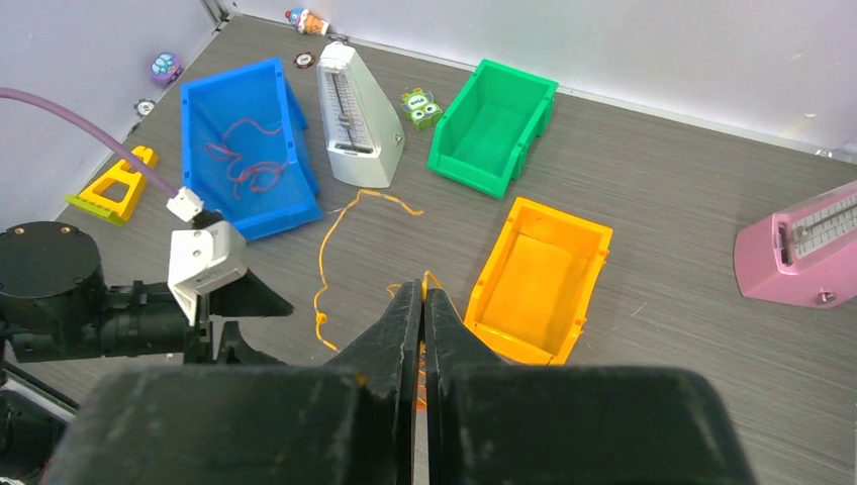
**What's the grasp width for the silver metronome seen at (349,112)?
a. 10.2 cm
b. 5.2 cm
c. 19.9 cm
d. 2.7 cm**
a

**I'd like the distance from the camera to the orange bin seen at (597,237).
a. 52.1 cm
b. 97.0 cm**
a

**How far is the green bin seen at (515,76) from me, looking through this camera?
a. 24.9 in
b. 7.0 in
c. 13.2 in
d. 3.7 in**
a

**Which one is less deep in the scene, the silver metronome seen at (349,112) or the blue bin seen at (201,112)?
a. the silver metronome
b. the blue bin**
a

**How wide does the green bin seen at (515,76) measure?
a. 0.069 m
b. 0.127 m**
b

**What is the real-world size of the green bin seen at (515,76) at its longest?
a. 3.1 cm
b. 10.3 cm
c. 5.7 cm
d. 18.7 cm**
d

